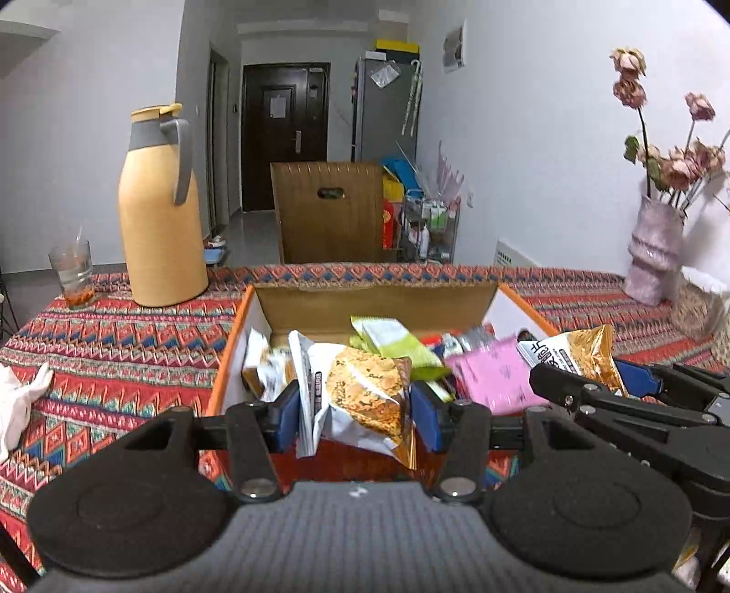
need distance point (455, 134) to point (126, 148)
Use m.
I'd say 2.464 m.

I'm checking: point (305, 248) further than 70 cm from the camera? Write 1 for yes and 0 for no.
1

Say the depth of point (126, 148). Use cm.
Maybe 201.0 cm.

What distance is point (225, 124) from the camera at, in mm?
Depth: 3306 mm.

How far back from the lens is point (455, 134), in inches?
The camera is 77.4 in from point (455, 134).

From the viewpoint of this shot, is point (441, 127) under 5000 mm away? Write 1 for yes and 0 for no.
1

